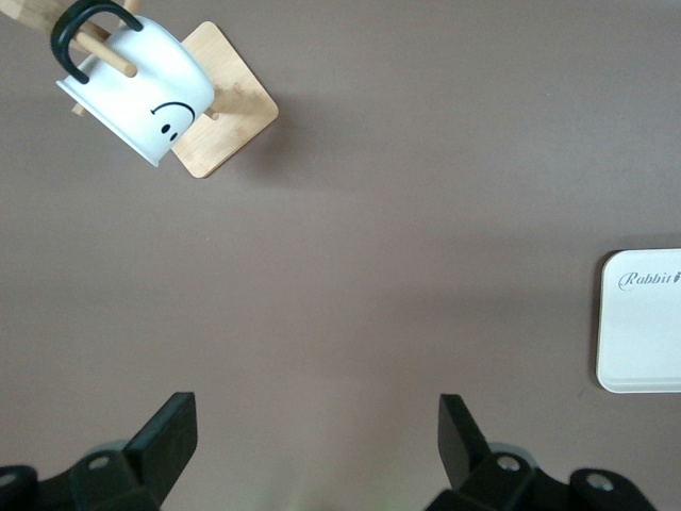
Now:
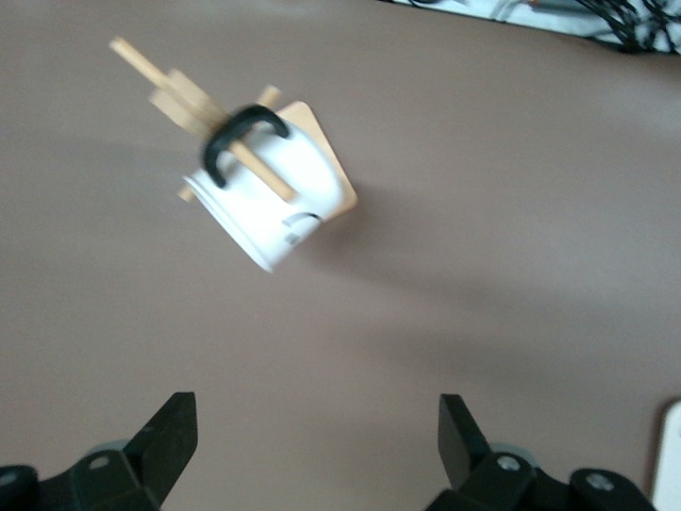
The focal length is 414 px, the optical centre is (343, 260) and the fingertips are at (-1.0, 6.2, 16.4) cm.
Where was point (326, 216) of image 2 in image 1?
[203, 109]
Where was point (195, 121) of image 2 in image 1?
[33, 15]
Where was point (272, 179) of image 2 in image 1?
[116, 60]
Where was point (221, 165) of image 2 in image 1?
[82, 63]
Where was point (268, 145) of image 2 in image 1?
[124, 39]
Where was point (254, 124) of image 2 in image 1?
[104, 18]
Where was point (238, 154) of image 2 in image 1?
[82, 45]
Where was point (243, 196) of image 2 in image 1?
[105, 89]
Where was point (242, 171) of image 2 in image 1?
[100, 65]
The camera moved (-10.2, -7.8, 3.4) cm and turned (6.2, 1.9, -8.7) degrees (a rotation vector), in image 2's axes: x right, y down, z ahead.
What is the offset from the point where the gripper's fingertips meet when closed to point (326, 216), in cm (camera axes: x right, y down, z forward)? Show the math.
Same point in image 1: (203, 109)
Lens distortion: small
Corrected for the turn = (203, 109) rotated by (-6.2, -1.9, 8.7) degrees = (213, 137)
Disparity in x = 213 - 326 = -113 px
Pixels from centre = 213 - 343 = -130 px
Depth = (focal length · move right - pixels from centre · move ahead) / disparity = (414 · (-10.2) - (-130) · 3.4) / (-113) = (-4222.8 - (-442)) / (-113) = -3780.8 / (-113) = 33.5 cm
Right of the camera = (x - centre x) · depth / focal length = (326 - 343) · 33.5 / 414 = -1.4 cm
Down from the camera = (y - centre y) · depth / focal length = (216 - 260) · 33.5 / 414 = -3.6 cm
Offset = (right, down, depth) - fingertips = (-1.4, -3.6, 33.5) - (-1.0, 6.2, 16.4) = (-0.4, -9.8, 17.1) cm
Between the fingers? no
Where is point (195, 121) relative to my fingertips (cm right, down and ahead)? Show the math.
Same point in image 1: (33, 15)
Lens distortion: small
Corrected for the turn = (33, 15) rotated by (-6.2, -1.9, 8.7) degrees = (67, 25)
Disparity in x = 67 - 195 = -128 px
Pixels from centre = 67 - 343 = -276 px
Depth = (focal length · move right - pixels from centre · move ahead) / disparity = (414 · (-10.2) - (-276) · 3.4) / (-128) = (-4222.8 - (-938.4)) / (-128) = -3284.4 / (-128) = 25.7 cm
Right of the camera = (x - centre x) · depth / focal length = (195 - 343) · 25.7 / 414 = -9.2 cm
Down from the camera = (y - centre y) · depth / focal length = (121 - 260) · 25.7 / 414 = -8.6 cm
Offset = (right, down, depth) - fingertips = (-9.2, -8.6, 25.7) - (-1.0, 6.2, 16.4) = (-8.2, -14.8, 9.3) cm
Between the fingers? no
